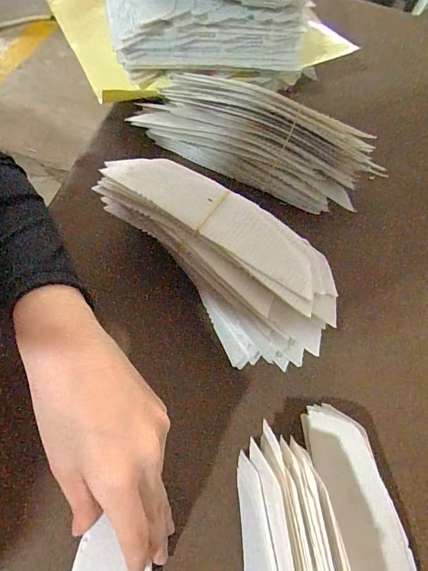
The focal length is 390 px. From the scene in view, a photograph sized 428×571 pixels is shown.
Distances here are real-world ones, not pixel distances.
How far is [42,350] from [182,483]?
5.75 inches

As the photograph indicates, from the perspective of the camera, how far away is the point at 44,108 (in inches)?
56.58

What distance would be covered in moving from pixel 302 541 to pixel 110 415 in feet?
0.426

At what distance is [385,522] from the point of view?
26.8 centimetres

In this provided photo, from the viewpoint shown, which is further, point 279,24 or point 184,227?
point 279,24

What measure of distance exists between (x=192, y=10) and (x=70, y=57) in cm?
119.1

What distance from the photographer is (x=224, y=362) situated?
1.080ft

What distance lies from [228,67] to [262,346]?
11.62 inches

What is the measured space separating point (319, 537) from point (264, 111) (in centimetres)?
34.2

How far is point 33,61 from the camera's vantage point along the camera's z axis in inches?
55.63

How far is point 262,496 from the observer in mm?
242

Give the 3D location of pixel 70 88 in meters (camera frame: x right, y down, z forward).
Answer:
(-0.505, -0.692, 1.393)

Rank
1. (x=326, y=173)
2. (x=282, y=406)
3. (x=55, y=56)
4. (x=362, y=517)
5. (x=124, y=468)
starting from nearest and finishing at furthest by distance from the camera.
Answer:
(x=124, y=468) < (x=362, y=517) < (x=282, y=406) < (x=326, y=173) < (x=55, y=56)

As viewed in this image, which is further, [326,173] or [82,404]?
[326,173]

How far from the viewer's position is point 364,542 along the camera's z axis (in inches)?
10.25

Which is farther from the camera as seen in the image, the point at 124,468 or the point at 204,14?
the point at 204,14

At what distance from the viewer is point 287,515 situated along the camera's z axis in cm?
22.4

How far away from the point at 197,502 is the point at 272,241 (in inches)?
7.82

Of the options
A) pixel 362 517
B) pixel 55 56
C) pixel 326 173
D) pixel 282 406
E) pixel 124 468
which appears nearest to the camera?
pixel 124 468

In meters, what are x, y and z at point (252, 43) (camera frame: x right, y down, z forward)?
(0.039, -0.247, 0.406)

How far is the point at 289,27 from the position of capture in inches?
15.94

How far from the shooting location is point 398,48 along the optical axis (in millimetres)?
547

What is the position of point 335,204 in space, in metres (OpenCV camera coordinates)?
(0.118, -0.078, 0.382)
